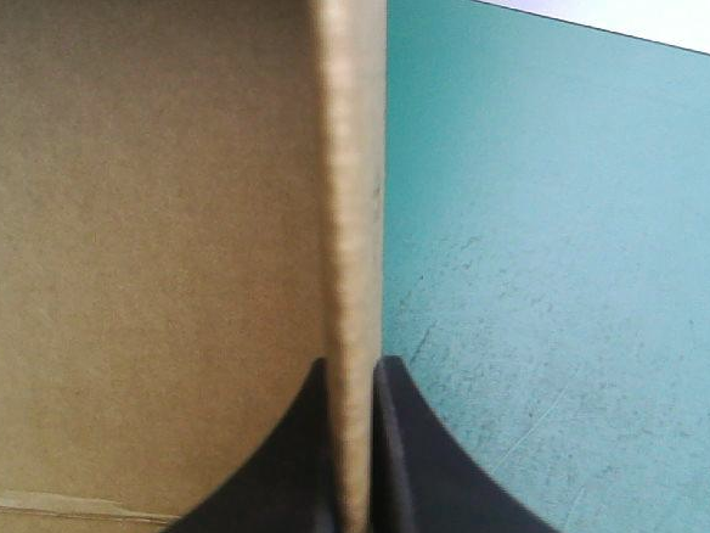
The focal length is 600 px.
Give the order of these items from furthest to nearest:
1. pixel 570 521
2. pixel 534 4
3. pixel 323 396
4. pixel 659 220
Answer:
pixel 534 4
pixel 659 220
pixel 570 521
pixel 323 396

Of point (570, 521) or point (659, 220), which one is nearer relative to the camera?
point (570, 521)

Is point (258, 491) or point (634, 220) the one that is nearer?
point (258, 491)

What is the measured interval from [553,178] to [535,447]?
0.617 ft

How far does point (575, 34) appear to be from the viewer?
1.571 ft

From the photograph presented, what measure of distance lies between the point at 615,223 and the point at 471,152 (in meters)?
0.113

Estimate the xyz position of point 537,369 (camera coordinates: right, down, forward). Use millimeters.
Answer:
(116, 65, 385)

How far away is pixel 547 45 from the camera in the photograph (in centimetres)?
47.9

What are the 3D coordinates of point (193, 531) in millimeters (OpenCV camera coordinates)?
(-17, 28, 65)

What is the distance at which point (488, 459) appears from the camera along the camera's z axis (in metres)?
0.369

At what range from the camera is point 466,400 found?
1.259ft

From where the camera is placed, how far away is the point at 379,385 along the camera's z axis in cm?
10.5

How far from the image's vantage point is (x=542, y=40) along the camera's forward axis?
18.96 inches

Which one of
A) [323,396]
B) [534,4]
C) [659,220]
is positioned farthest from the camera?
[534,4]

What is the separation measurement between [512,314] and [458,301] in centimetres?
3.6

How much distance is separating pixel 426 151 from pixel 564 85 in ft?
0.391

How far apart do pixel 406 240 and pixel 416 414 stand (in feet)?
1.110

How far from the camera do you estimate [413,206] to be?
442 mm

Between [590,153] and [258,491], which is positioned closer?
[258,491]

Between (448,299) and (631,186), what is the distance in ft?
0.504

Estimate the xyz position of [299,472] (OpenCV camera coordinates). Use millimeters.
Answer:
(-7, 27, 79)

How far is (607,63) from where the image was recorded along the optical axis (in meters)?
0.465

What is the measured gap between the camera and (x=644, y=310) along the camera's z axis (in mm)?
391
